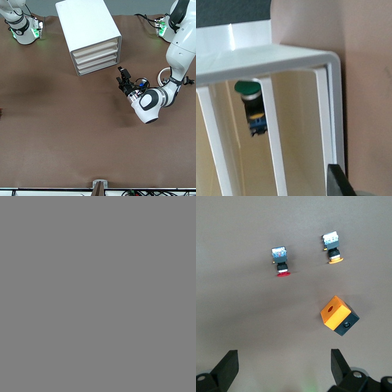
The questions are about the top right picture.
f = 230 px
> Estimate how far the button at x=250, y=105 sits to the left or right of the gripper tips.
2.1 cm to the left
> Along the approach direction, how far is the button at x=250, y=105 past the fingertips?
14.0 cm
